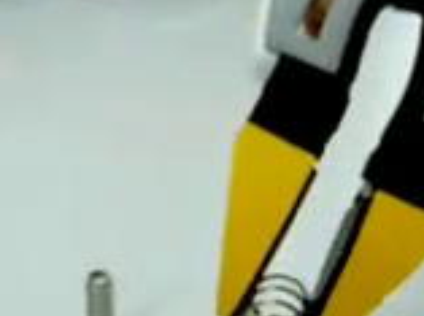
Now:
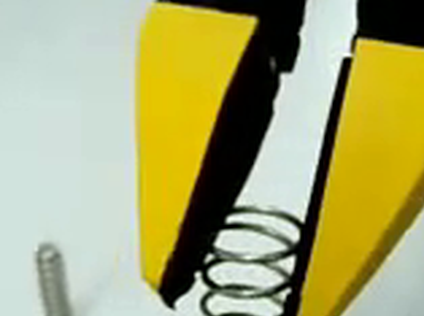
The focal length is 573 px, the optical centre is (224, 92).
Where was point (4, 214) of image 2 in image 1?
[50, 241]
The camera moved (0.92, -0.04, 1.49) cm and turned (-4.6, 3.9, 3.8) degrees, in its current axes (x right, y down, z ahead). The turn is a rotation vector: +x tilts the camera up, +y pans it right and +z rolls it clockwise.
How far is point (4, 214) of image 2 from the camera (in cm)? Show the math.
Same point in image 1: (50, 241)
Lens distortion: too large to triangulate
Depth by eye ≈ 39.7 cm
